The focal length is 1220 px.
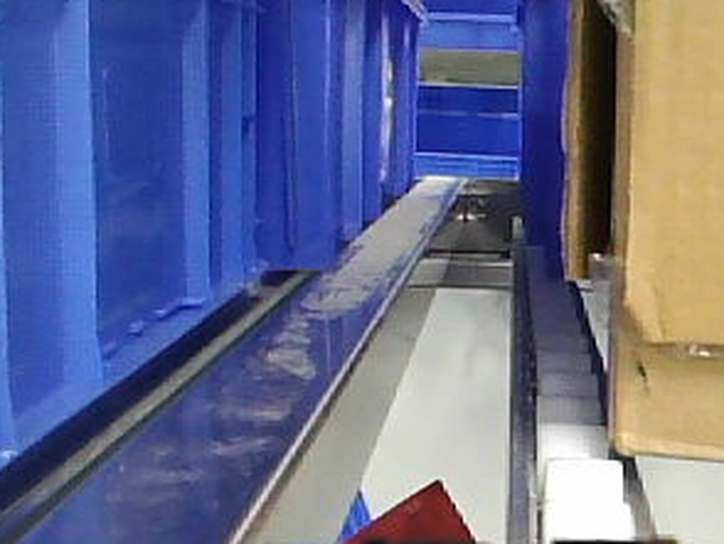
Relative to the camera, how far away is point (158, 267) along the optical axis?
458 millimetres

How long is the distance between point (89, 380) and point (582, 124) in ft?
0.529

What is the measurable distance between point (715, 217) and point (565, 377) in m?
0.121

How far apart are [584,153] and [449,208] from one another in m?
0.504

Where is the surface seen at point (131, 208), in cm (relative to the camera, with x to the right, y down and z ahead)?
(-7.7, -2.2, 42.5)

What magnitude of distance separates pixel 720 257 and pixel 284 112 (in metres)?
0.348

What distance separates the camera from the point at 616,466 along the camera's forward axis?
0.332 m

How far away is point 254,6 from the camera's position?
1.871 feet

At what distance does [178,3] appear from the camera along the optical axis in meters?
0.458

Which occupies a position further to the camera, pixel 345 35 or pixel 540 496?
pixel 345 35

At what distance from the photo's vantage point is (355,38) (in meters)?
0.671

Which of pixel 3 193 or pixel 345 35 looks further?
pixel 345 35

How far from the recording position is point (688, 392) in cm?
32.6

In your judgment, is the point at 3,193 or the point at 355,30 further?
the point at 355,30

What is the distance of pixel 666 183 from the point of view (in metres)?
0.313

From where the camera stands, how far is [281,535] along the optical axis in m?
0.332

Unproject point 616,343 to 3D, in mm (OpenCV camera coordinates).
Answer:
(71, 20, 331)

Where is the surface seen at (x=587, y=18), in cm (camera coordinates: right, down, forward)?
(6.2, -7.0, 32.9)

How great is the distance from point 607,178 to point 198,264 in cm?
20.8

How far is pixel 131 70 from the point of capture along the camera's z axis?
0.414m

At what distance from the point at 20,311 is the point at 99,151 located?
0.072m
